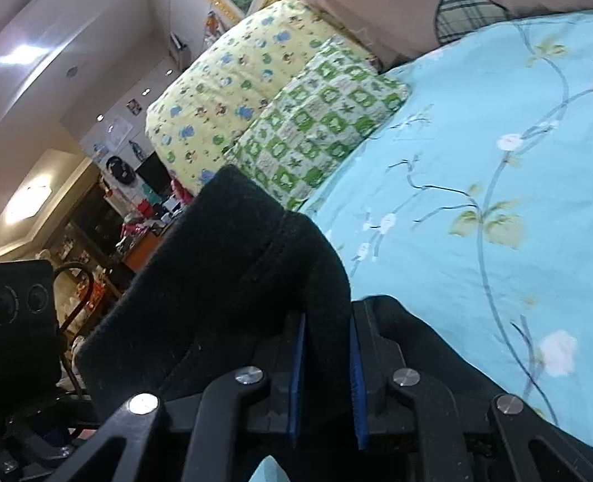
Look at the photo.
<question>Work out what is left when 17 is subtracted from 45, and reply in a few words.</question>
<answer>28 is left</answer>
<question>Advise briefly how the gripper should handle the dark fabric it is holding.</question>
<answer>Grip a fold firmly, lift gently</answer>
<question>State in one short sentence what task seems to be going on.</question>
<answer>A gripper is handling a piece of dark fabric over a bed.</answer>
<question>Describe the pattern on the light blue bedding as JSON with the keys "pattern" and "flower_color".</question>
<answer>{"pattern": "floral with branches and leaves", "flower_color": "white"}</answer>
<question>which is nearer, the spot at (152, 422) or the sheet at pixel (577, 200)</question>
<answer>the spot at (152, 422)</answer>
